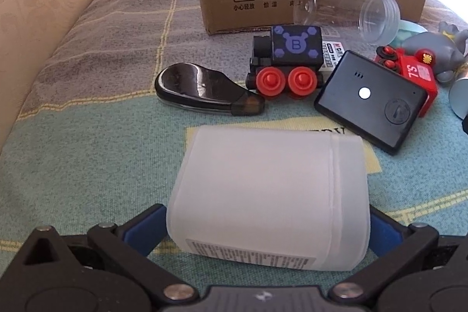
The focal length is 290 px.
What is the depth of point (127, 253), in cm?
7.3
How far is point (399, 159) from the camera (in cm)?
17.5
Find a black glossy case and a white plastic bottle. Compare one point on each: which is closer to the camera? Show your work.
Black glossy case: at (201, 88), depth ≈ 19.8 cm
White plastic bottle: at (271, 196), depth ≈ 11.7 cm
Comparison: 11.7 < 19.8
Answer: white plastic bottle
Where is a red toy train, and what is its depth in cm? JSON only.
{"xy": [414, 72], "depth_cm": 19.0}
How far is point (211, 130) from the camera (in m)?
0.14
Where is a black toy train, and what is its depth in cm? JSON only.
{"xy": [290, 61], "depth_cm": 18.6}
